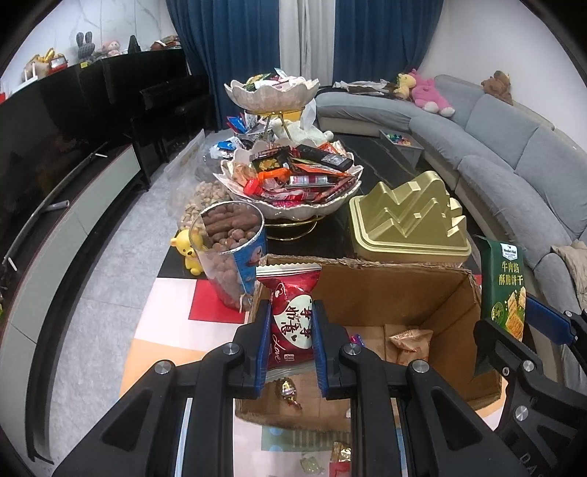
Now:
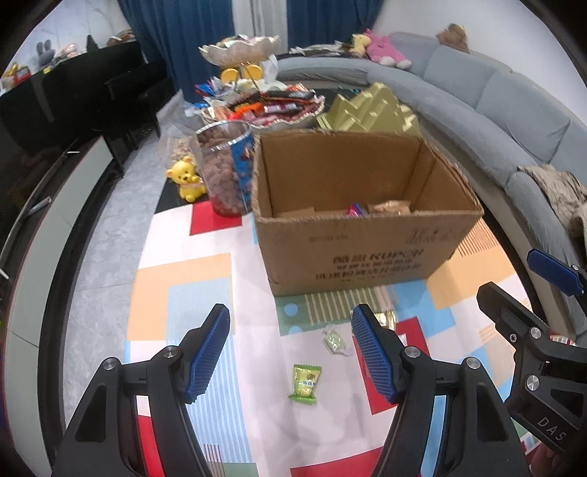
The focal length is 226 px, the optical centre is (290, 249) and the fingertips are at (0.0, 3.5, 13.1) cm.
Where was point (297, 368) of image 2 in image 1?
out of view
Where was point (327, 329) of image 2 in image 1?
[307, 455]
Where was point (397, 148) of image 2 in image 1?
[433, 281]
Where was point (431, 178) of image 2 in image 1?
[464, 319]
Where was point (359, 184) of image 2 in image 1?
[381, 310]
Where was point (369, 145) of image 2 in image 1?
[401, 278]
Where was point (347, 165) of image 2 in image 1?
[370, 295]
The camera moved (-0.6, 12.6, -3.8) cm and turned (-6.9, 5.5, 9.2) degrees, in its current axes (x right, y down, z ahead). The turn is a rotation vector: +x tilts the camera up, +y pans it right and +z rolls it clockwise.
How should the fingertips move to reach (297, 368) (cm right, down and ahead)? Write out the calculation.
Same point in image 1: out of view, so can't triangulate
Depth ~ 23.1 cm
Right of the camera ~ 0.8 cm
Down from the camera ~ 13.5 cm
Offset = (right, down, depth) - fingertips = (0.8, 13.5, 23.1) - (0.0, 3.5, 13.1) = (0.8, 10.0, 10.0) cm
Between the fingers? no
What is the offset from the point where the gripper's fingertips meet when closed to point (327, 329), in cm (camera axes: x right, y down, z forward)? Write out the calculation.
Same point in image 1: (307, 455)
Lens distortion: too large to triangulate
Depth ~ 25.8 cm
Right of the camera ~ 4.4 cm
Down from the camera ~ 9.6 cm
Offset = (right, down, depth) - fingertips = (4.4, 9.6, 25.8) - (0.0, 3.5, 13.1) = (4.4, 6.1, 12.7) cm
Between the fingers? no
